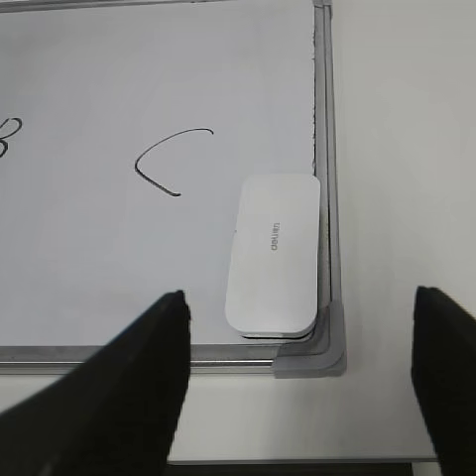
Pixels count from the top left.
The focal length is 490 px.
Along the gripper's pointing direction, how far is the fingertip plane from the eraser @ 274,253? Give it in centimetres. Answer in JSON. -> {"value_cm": 20.8}
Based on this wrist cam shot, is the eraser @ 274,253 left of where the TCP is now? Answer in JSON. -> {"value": true}
